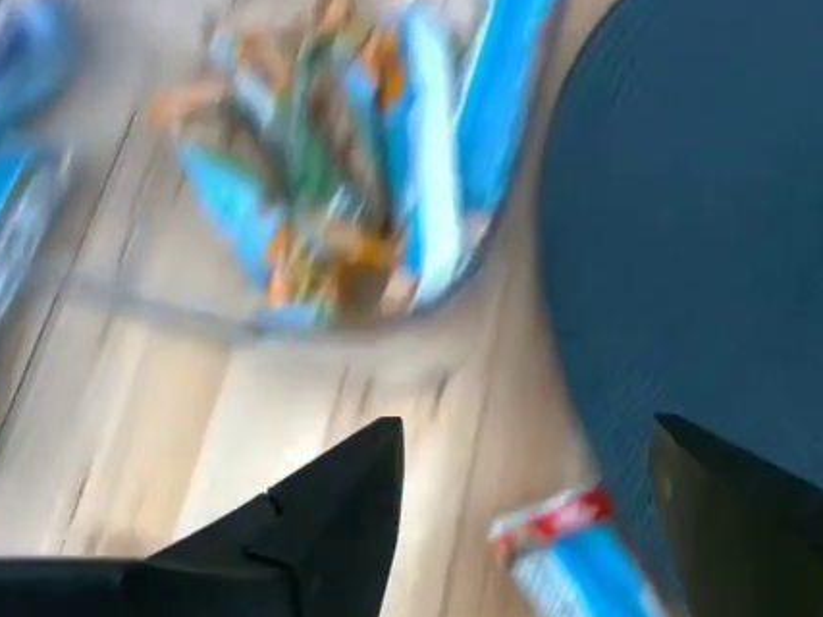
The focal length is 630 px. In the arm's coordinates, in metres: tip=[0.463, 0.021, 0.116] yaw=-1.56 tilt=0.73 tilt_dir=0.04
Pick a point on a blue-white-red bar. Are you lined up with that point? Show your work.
Blue-white-red bar: pixel (594, 583)
Spot straight below the gripper: (513, 514)
Gap right in the picture ≈ 0.026 m
Gap up in the picture ≈ -0.022 m
Picture right, in the arm's axes = (cos(yaw), sin(yaw)) = (cos(-1.56), sin(-1.56)) = (0.011, -1.000)
Picture up, in the arm's axes = (-sin(yaw), cos(yaw)) = (1.000, 0.011)
Move = gap right × picture right + gap up × picture up = 0.026 × (0.011, -1.000) + (-0.022) × (1.000, 0.011) = (-0.022, -0.026) m
Goal = tip + move = (0.463, 0.021) + (-0.022, -0.026) = (0.441, -0.005) m
Length of the move = √((-0.022)² + (-0.026)²) = 0.034 m
Lined up (within 0.02 m)? 0.034 ≥ 0.02, so no
